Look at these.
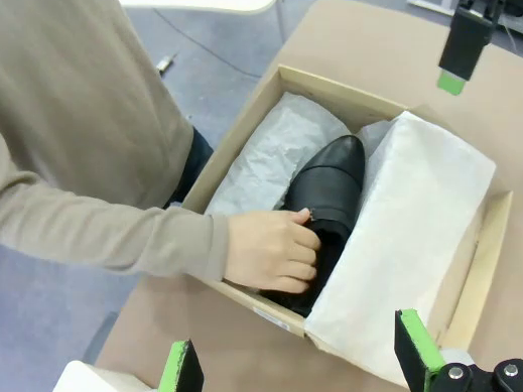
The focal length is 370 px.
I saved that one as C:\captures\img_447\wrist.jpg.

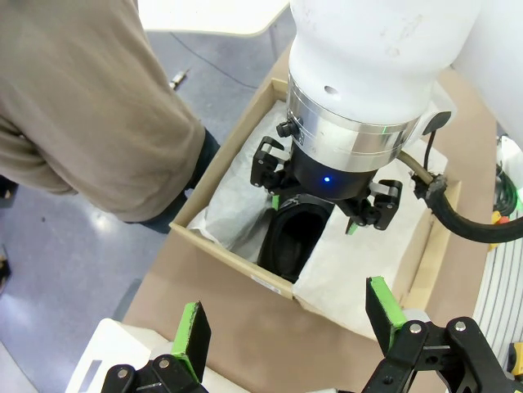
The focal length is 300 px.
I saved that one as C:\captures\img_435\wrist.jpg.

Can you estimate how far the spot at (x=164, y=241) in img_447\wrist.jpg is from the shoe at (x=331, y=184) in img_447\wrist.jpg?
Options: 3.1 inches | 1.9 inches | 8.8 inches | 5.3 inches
8.8 inches
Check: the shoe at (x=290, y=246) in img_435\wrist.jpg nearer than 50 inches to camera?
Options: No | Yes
Yes
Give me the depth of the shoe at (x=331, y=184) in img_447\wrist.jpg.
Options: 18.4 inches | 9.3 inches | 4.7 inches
18.4 inches
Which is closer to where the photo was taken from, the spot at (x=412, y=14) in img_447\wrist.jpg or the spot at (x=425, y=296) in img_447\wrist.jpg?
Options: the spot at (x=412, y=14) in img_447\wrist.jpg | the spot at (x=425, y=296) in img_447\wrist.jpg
the spot at (x=425, y=296) in img_447\wrist.jpg
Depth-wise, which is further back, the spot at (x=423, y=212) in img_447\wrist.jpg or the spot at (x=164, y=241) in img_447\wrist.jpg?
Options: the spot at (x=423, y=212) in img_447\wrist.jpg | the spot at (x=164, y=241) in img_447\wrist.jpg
the spot at (x=423, y=212) in img_447\wrist.jpg
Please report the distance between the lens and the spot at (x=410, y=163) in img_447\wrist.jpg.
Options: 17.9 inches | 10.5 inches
17.9 inches
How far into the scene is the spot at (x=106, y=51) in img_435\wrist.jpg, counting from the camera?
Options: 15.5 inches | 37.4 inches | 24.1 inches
15.5 inches
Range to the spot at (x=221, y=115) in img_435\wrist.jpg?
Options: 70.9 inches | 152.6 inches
70.9 inches
